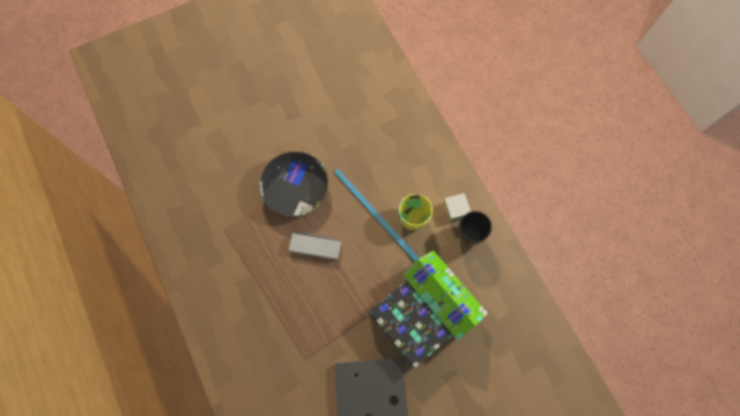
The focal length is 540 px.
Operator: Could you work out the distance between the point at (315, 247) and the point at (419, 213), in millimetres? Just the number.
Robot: 229
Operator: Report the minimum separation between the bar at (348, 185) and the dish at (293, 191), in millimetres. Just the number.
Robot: 25
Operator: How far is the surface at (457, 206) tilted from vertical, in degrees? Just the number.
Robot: 90
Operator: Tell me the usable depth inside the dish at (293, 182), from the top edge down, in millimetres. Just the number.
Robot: 31
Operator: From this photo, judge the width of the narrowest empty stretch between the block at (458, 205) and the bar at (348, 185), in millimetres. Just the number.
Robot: 100
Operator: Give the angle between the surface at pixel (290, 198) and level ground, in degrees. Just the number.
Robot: 0
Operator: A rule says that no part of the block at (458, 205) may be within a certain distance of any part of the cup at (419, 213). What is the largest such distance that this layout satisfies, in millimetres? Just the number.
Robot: 39
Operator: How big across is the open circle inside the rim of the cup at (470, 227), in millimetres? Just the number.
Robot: 60
